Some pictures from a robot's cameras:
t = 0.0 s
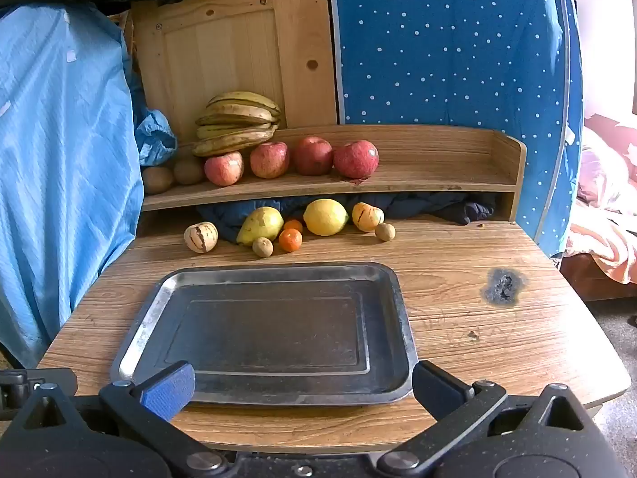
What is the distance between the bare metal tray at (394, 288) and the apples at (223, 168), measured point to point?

About 0.318 m.

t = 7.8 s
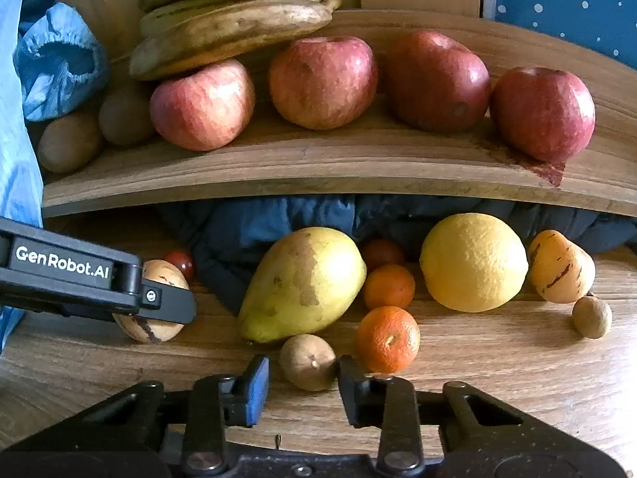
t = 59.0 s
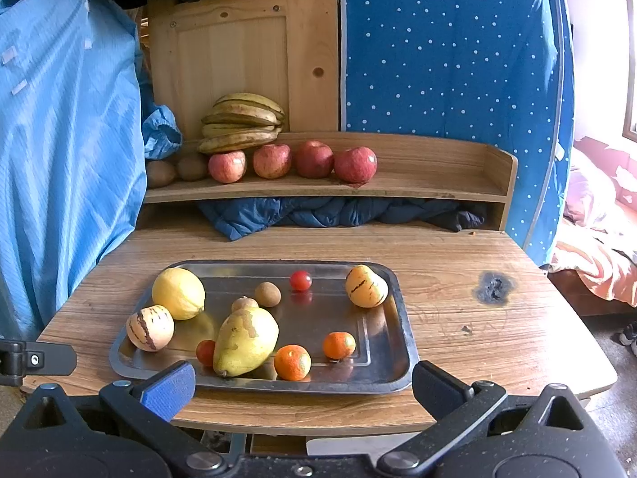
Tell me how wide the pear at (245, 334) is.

About 0.050 m.

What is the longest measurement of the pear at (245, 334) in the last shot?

About 0.070 m.

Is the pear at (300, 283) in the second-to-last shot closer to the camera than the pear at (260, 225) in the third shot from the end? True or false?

True.

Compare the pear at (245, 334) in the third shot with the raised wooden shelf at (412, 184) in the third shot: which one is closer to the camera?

The pear.

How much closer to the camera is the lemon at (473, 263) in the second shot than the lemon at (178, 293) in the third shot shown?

0.181 m.

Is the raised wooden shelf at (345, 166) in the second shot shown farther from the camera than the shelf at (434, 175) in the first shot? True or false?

False.

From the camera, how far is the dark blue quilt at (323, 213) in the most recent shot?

About 0.538 m.

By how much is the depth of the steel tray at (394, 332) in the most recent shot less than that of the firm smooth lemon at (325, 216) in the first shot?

0.140 m.

